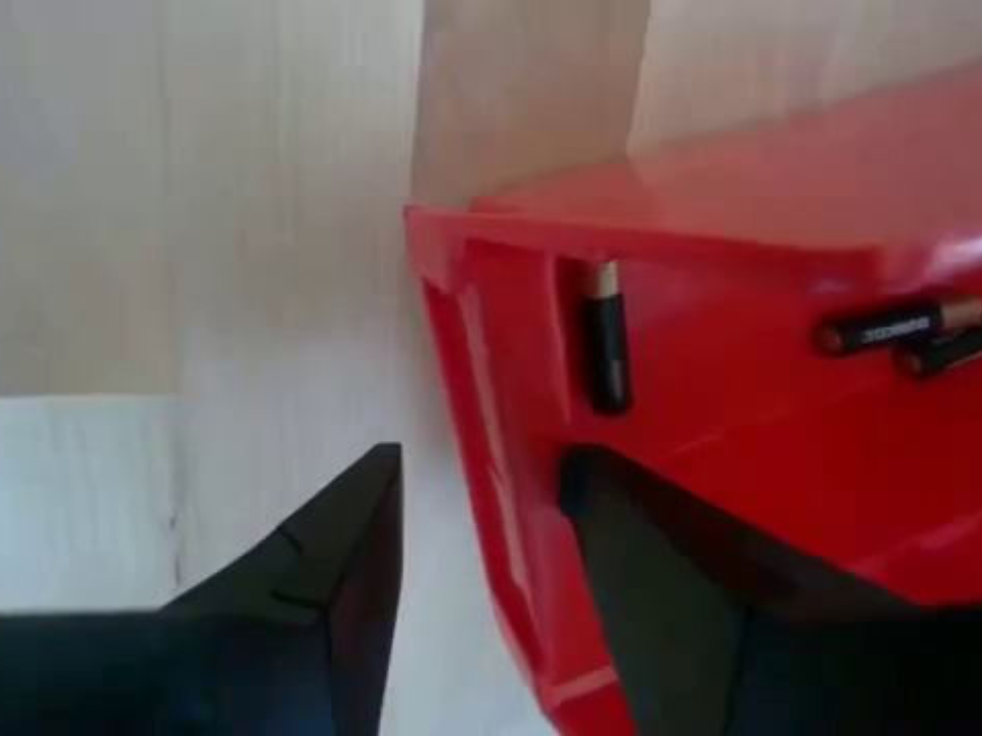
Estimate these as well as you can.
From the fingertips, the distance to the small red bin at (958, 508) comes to 12.0 cm.
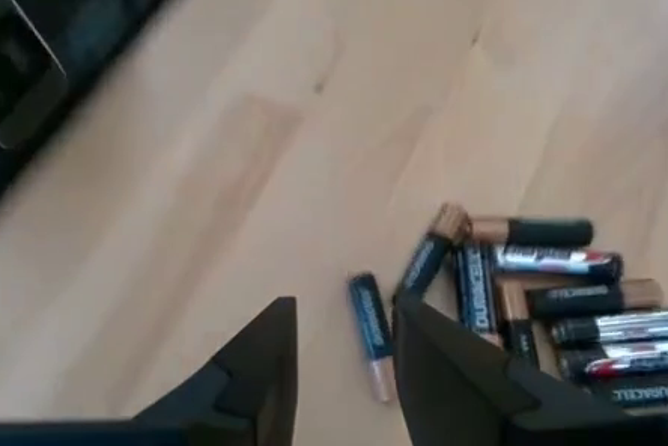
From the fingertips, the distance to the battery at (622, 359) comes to 11.1 cm.
